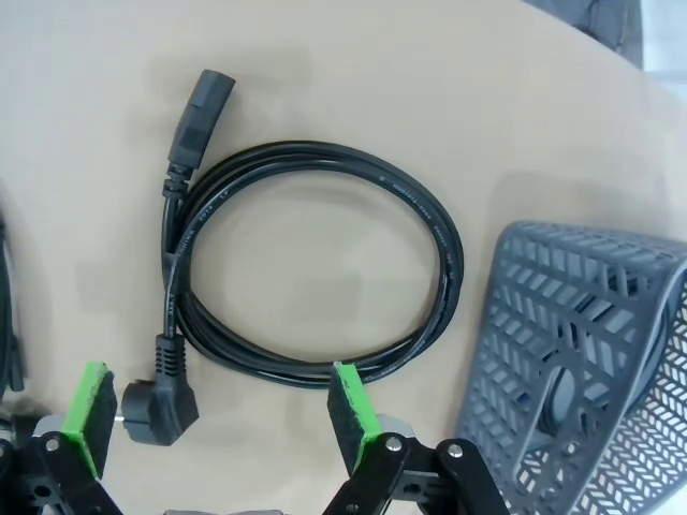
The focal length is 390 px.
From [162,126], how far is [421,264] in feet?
0.515

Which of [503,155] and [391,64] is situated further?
[503,155]

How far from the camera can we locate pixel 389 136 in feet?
0.635

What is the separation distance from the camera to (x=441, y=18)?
0.182 metres

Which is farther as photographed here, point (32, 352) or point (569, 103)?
point (569, 103)

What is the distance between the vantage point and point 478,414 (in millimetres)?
244

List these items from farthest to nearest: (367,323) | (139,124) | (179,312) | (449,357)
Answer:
1. (449,357)
2. (367,323)
3. (179,312)
4. (139,124)

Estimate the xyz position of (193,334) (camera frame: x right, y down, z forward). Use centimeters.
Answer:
(-8.1, 3.7, 19.8)

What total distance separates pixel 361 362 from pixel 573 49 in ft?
0.820

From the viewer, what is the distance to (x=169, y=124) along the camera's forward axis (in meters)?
0.169

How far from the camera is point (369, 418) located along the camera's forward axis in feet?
0.350

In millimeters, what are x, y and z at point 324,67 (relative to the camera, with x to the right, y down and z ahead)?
(-9, -99, 176)

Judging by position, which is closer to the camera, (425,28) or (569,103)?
(425,28)

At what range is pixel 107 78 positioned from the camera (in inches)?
6.08

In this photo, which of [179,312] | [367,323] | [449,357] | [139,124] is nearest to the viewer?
[139,124]

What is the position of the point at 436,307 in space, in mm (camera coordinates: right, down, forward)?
(54, 25, 223)

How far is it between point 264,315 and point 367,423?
115mm

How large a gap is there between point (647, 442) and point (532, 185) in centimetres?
33.7

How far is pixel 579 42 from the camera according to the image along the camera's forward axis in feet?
0.656

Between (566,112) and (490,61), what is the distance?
66mm

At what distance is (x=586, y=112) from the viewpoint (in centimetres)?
21.5

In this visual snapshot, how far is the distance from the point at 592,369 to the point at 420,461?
0.357ft

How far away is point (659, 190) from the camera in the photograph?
0.821ft
